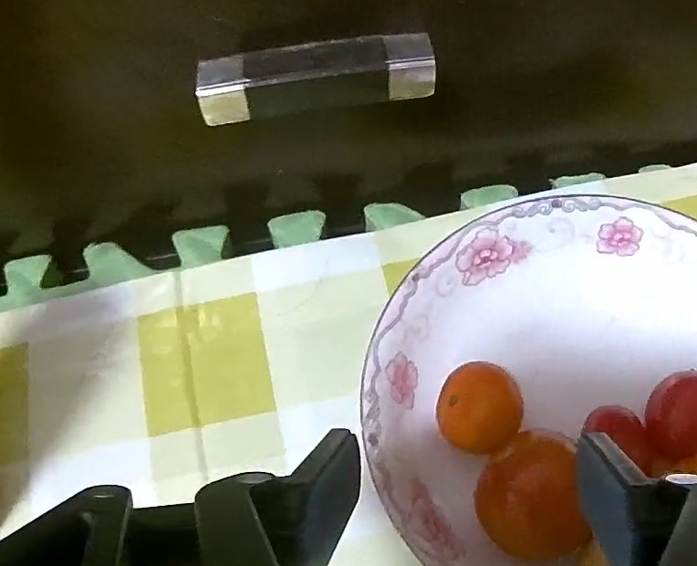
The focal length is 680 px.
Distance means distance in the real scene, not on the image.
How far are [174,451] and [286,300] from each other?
81mm

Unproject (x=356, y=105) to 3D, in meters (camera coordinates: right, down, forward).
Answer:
(0.002, -0.074, 0.278)

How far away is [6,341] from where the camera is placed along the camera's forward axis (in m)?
0.293

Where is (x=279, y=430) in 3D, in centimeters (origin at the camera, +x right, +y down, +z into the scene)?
(-2.8, 5.7, 26.4)

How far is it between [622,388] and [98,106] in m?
0.241

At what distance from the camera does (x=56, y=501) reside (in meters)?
0.251

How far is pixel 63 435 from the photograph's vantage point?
26.7 centimetres

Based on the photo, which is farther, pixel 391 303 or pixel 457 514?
pixel 391 303

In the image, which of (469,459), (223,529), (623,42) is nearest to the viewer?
(223,529)

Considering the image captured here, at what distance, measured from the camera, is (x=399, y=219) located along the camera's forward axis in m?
0.318

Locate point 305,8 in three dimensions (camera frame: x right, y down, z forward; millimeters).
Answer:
(-19, -101, 239)

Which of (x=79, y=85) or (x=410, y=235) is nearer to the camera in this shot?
(x=79, y=85)

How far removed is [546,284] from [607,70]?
0.326ft

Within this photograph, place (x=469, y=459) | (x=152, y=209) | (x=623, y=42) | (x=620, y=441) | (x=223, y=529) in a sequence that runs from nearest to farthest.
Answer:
1. (x=223, y=529)
2. (x=620, y=441)
3. (x=469, y=459)
4. (x=623, y=42)
5. (x=152, y=209)

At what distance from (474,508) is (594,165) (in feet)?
0.630

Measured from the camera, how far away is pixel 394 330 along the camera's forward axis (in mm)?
250

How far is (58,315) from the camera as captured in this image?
29.9 centimetres

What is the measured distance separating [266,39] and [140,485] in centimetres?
17.8

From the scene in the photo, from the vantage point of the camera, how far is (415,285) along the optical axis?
258 millimetres

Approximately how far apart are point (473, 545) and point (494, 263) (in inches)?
4.51

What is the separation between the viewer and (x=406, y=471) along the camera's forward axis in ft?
0.744

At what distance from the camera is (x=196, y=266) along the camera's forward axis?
1.012ft
